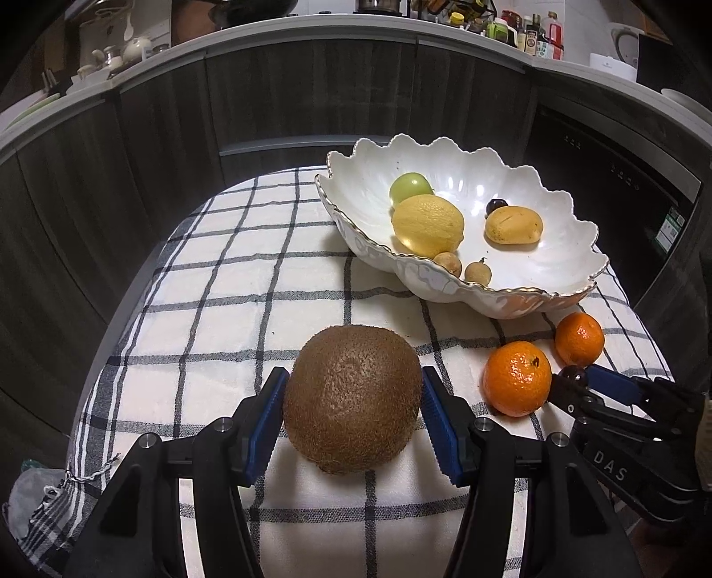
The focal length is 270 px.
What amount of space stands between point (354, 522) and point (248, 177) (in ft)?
3.00

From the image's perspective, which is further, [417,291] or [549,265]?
[549,265]

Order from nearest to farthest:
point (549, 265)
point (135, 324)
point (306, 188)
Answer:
point (135, 324), point (549, 265), point (306, 188)

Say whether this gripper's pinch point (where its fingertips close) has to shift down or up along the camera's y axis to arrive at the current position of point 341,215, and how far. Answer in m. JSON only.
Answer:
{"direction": "up", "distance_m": 0.088}

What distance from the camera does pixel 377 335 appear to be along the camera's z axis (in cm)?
10.1

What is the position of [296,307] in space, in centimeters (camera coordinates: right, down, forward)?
(-4.3, 0.4, 20.3)

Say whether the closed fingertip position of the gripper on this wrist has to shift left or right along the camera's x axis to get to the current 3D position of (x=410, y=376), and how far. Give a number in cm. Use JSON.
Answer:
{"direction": "right", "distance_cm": 2.1}

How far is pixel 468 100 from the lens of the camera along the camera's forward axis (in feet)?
1.94

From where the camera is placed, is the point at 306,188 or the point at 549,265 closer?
the point at 549,265

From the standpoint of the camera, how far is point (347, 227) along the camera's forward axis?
16.6 centimetres

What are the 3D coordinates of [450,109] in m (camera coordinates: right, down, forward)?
(0.289, -0.571, 0.624)

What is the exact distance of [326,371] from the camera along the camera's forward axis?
0.300 feet

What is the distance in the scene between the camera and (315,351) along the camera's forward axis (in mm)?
99

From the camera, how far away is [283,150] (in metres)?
0.72

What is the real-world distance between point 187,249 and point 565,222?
0.42 meters

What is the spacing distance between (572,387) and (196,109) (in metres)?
0.98

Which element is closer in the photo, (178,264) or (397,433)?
(397,433)

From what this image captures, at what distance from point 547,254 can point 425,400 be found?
0.818ft

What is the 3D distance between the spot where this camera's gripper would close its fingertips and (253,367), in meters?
0.07

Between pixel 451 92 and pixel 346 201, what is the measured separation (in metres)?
0.68

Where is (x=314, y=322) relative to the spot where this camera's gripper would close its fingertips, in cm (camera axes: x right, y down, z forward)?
(-2.7, -2.0, 6.4)

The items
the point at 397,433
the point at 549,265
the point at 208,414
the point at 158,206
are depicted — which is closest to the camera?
the point at 397,433

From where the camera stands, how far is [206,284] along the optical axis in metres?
0.22

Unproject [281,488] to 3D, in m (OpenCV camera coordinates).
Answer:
(-0.038, 0.099, 0.118)

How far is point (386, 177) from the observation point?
0.30 m

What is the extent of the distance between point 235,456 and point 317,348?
0.163 feet

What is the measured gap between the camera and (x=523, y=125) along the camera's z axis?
2.022 feet
